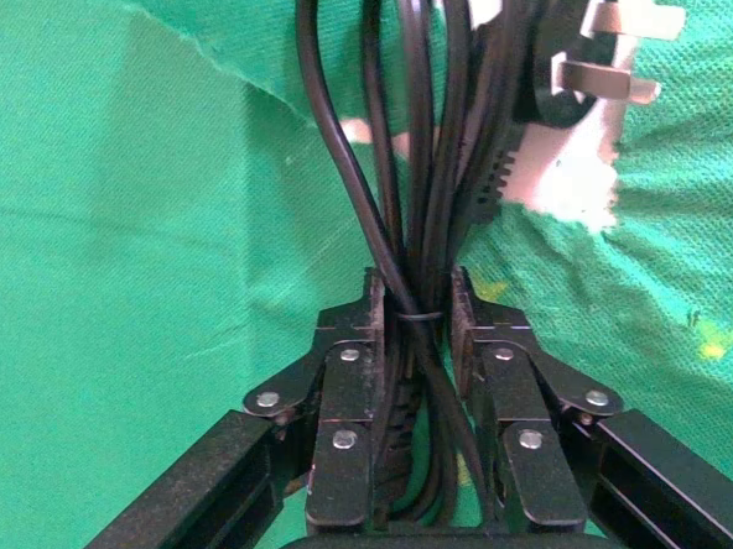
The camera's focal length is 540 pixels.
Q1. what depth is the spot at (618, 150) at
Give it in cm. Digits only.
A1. 15.0

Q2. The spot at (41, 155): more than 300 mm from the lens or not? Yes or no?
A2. No.

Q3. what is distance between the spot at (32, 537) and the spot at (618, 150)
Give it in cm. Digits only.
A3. 36.1

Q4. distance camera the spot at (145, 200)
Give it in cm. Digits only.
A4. 23.2

